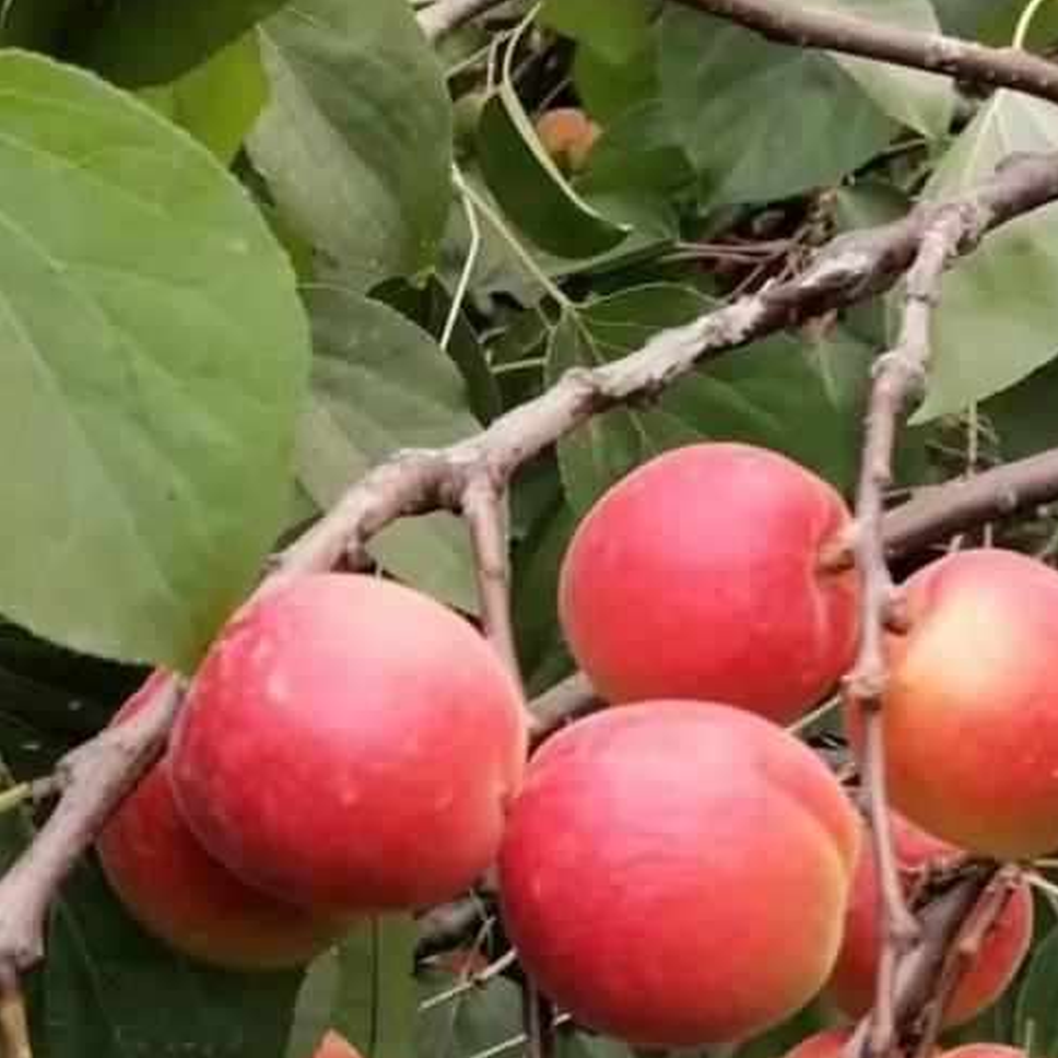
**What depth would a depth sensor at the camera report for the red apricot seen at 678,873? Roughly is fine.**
487 mm

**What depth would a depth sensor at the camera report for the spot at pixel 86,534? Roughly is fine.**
463 mm

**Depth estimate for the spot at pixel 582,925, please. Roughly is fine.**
493 mm

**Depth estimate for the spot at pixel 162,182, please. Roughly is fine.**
466 mm

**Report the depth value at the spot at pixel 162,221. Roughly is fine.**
466 mm

